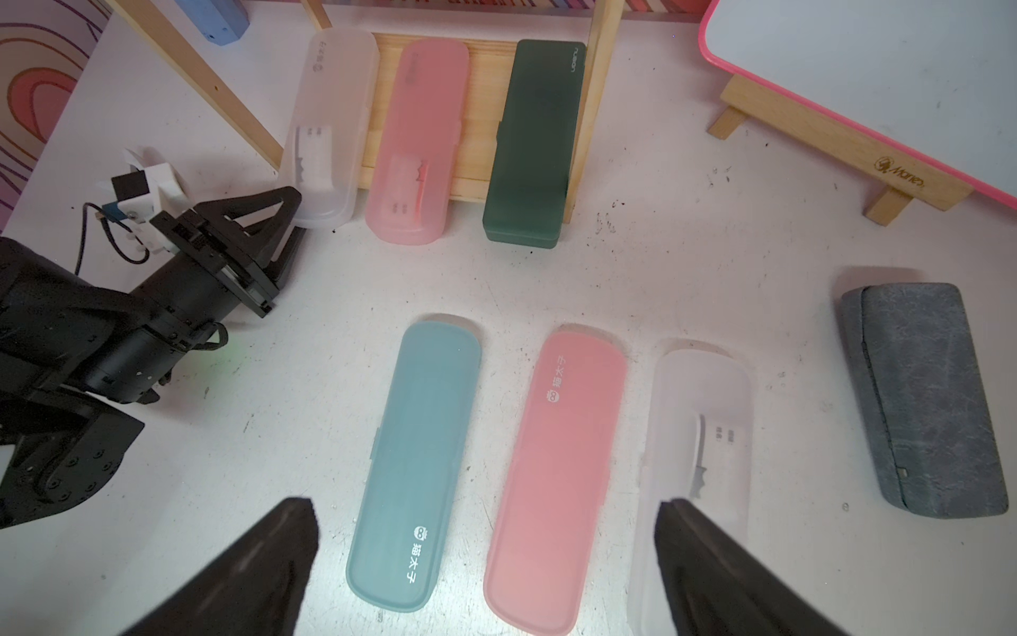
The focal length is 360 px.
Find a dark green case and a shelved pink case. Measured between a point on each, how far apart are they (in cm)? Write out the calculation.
Dark green case: at (531, 143), depth ≈ 32.7 cm
Shelved pink case: at (418, 143), depth ≈ 34.9 cm
Gap across the image ≈ 10.9 cm
Depth gap = 34.9 - 32.7 = 2.2 cm
Straight-line distance = √(gap across the image² + depth gap²) = √(10.9² + 2.2²) = 11.1 cm
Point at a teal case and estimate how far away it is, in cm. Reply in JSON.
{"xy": [418, 462], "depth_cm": 29.7}
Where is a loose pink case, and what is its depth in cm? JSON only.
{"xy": [556, 473], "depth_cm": 28.8}
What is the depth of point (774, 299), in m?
0.323
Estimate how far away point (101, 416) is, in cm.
24.6
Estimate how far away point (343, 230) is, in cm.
38.0
